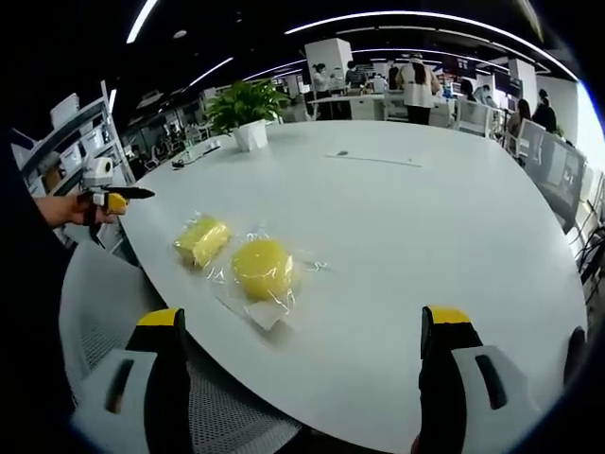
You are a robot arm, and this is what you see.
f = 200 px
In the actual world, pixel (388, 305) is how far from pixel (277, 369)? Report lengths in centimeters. About 14.3 centimeters apart.
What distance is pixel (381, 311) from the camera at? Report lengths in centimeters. Roughly 19.7 centimeters.
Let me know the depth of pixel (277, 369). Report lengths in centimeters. Approximately 16.5 centimeters.
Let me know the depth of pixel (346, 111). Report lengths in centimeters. The depth is 319.2 centimeters.
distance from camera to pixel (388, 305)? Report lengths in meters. It's roughly 0.202 meters from the lens.
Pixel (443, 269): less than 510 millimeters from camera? Yes.
